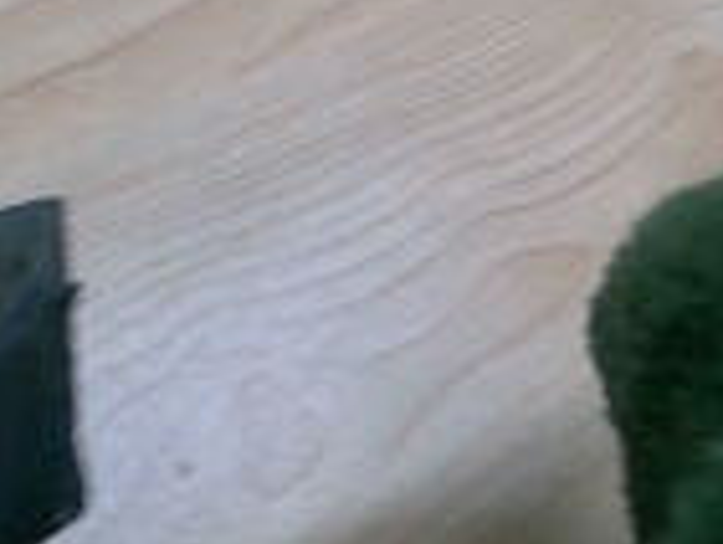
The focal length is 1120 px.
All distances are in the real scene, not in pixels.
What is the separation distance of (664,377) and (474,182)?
0.077 meters

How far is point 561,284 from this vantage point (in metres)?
0.168

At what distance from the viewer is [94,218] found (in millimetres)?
142

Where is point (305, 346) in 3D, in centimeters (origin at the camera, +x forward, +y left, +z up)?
(14.6, 0.8, -1.0)

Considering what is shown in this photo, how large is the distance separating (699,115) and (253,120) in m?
0.083

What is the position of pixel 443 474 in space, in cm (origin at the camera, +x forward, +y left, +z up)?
(14.6, -1.0, -2.6)

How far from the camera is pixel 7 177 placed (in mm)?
140

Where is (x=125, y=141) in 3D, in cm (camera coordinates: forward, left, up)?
(14.9, 3.2, 1.8)

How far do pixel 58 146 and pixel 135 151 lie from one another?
0.010m

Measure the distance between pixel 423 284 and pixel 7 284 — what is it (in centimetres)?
8.2

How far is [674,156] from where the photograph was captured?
0.623 feet

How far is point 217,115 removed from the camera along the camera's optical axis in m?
0.157

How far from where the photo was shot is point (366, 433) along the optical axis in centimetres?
14.5

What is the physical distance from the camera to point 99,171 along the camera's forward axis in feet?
0.478

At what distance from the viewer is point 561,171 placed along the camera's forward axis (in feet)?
0.585

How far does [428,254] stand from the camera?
0.161m
